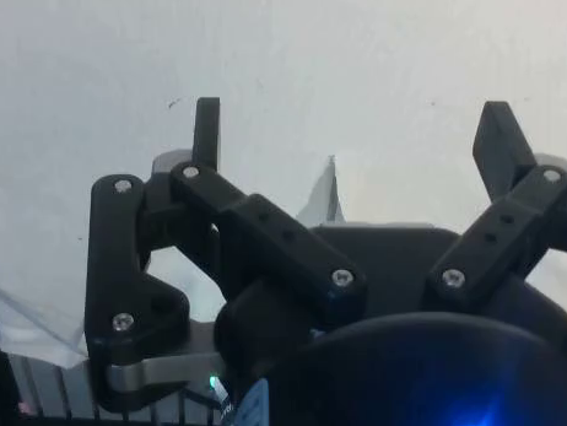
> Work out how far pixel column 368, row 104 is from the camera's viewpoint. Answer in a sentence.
From the lens, pixel column 368, row 104 is about 65.6 centimeters away.
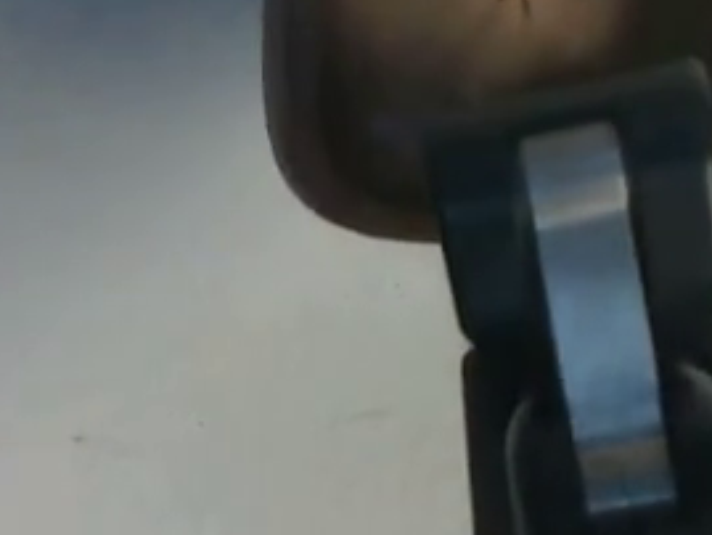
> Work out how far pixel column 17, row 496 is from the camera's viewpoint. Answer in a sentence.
From the lens, pixel column 17, row 496 is about 41.5 centimeters away.
